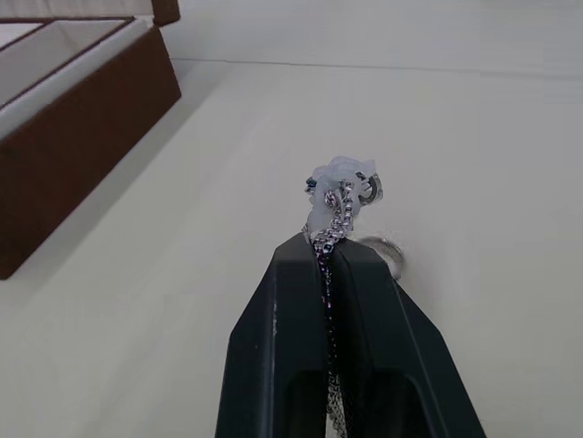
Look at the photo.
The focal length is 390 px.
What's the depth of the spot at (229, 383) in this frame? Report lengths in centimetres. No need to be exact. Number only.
6
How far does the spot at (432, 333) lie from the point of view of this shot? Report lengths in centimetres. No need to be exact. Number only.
7
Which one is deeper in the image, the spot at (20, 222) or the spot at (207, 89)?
spot at (207, 89)
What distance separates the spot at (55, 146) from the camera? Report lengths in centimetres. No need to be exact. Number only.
19
